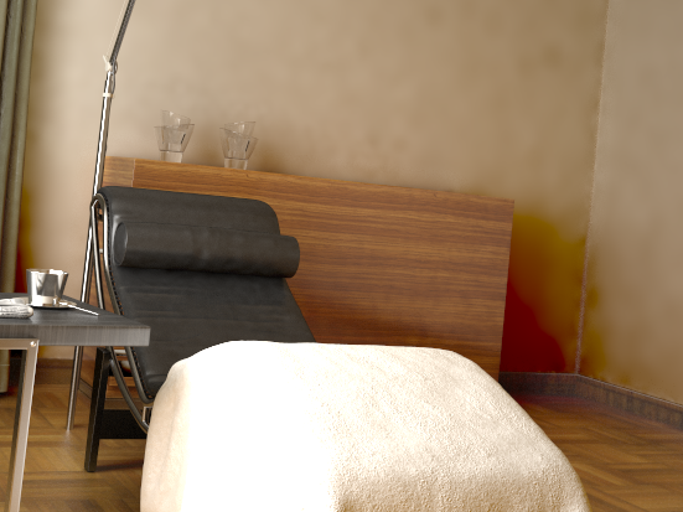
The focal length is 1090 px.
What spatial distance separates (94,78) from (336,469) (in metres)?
2.64

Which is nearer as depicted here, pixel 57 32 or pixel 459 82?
pixel 57 32

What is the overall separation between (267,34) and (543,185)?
1.59 metres

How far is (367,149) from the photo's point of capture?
482 centimetres

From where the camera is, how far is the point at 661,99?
5.05m

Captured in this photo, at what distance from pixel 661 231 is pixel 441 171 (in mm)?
1013

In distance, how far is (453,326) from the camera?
4586 millimetres

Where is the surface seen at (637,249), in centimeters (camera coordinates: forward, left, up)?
(515, -136, 4)

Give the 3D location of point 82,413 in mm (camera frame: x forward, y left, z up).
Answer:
(3842, 897, -541)

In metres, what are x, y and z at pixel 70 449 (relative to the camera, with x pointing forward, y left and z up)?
(3.35, 0.82, -0.58)

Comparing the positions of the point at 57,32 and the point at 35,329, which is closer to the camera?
the point at 35,329

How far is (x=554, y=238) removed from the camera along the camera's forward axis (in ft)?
17.5

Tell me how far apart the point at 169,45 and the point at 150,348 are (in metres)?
1.79

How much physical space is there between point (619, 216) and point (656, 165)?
1.07ft

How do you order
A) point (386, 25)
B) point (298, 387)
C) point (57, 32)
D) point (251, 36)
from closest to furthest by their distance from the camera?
point (298, 387) → point (57, 32) → point (251, 36) → point (386, 25)

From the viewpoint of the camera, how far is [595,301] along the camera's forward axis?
5.38 m

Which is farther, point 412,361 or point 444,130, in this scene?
point 444,130

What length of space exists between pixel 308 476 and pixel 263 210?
164 centimetres

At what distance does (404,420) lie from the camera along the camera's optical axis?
221 centimetres

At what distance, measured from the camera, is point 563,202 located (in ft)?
17.6

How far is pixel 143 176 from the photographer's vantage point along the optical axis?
390 centimetres

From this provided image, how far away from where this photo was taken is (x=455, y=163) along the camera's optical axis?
5.04m

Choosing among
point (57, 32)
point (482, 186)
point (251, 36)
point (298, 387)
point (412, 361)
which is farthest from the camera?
point (482, 186)
